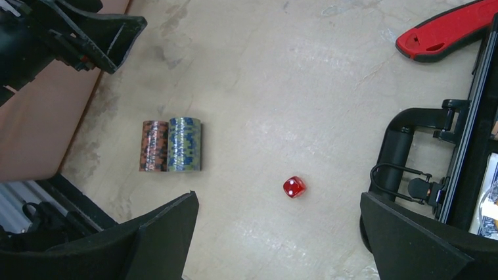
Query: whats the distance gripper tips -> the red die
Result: 156mm
